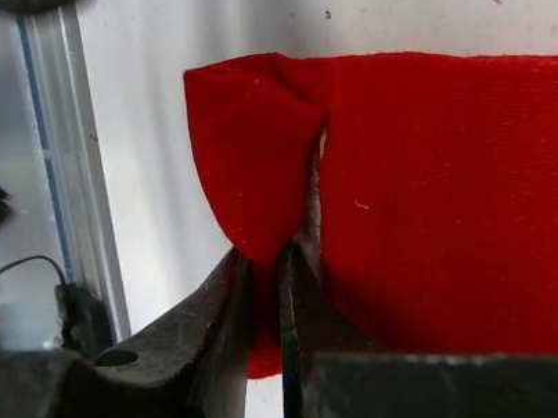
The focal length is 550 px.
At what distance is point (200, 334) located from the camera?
8.7 centimetres

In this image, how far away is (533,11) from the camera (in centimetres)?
9.1

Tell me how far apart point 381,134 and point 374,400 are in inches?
3.46

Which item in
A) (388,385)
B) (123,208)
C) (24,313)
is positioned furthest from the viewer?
(24,313)

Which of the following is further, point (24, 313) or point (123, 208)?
point (24, 313)

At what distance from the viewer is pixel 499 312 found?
101mm

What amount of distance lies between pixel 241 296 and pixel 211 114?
0.147 feet

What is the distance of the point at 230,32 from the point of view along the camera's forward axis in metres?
0.162

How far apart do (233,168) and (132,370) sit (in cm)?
7.4

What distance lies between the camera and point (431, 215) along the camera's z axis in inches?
4.26

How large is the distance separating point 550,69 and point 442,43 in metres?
0.025

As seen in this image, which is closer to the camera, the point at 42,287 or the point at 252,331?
the point at 252,331

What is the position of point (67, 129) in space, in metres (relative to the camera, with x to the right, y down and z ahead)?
(-0.116, -0.044, 0.297)

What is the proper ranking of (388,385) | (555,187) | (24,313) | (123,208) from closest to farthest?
(388,385) < (555,187) < (123,208) < (24,313)

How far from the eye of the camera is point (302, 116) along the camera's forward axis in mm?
128

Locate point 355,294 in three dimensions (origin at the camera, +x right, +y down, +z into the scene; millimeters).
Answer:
(18, 20, 128)

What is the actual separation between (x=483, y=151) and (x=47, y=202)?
0.310 m

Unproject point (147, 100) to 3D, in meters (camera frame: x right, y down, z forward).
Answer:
(-0.052, -0.043, 0.216)

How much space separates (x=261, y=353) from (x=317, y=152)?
0.179ft

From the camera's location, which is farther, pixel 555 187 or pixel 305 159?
pixel 305 159

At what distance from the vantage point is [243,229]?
13.8cm

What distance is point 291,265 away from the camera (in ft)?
0.418

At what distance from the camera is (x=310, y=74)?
0.128 meters
